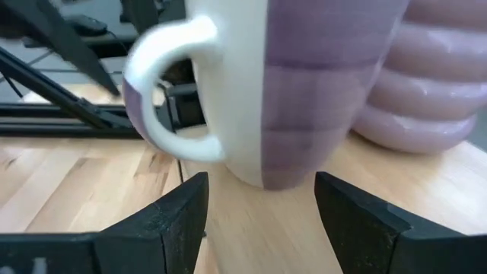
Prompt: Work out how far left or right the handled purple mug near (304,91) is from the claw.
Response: Right by 1.0 centimeters

